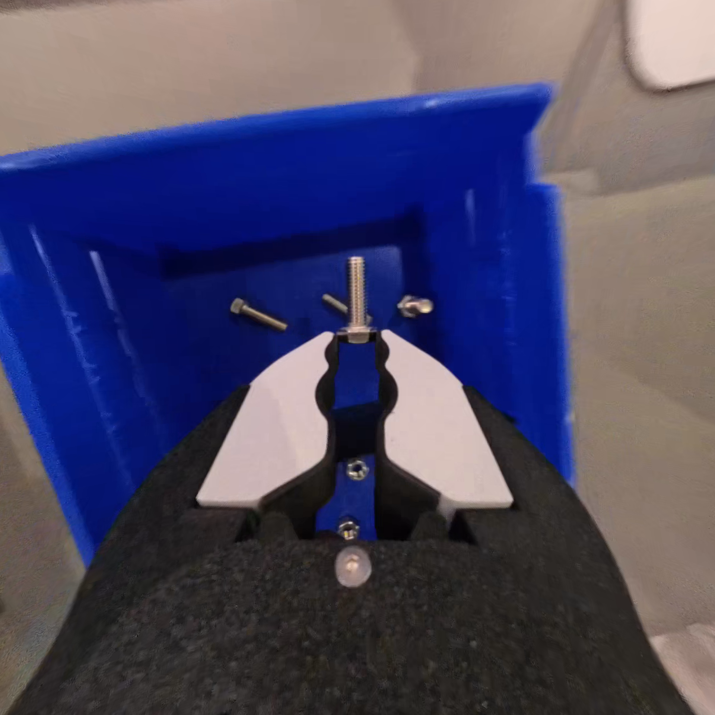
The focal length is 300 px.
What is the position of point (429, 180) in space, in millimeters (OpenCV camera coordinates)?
(39, -95, 161)

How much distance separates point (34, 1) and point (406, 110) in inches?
9.31

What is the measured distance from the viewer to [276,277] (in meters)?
0.206

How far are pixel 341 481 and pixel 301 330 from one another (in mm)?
123

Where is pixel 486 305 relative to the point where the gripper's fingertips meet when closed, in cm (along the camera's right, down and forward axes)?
(7.3, -2.0, 2.5)

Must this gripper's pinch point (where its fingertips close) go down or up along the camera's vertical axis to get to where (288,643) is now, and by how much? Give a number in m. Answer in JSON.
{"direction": "down", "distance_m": 0.049}

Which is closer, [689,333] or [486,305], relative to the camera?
[486,305]

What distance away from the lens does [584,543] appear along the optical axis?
0.183ft

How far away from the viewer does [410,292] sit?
0.219 m

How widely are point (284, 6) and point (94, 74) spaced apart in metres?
0.120

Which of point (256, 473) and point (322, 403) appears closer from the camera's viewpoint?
point (256, 473)

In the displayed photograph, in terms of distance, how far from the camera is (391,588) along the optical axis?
0.047 metres

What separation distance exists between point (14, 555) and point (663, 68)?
57.7 cm

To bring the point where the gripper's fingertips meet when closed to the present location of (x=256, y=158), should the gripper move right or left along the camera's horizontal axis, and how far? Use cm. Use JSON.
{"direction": "left", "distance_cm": 3.8}

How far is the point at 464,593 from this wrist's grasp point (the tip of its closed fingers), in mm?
109

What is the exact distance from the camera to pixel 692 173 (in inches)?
8.97

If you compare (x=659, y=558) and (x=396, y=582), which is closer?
(x=396, y=582)

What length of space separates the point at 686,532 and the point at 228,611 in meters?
0.436

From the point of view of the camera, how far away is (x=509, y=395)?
0.167 metres

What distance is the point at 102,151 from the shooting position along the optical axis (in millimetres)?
98

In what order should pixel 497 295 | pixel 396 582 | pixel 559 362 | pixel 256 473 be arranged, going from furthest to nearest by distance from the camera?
pixel 497 295, pixel 559 362, pixel 256 473, pixel 396 582

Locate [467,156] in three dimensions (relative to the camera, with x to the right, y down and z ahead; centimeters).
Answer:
(5.2, -9.5, 14.2)

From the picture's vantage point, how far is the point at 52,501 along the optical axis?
8.53 inches

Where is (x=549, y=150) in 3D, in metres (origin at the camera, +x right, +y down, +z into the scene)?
(0.137, -0.147, 0.213)

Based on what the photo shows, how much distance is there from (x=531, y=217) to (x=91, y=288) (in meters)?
0.202

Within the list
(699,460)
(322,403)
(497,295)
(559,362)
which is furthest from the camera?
(699,460)

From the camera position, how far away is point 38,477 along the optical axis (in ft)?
0.698
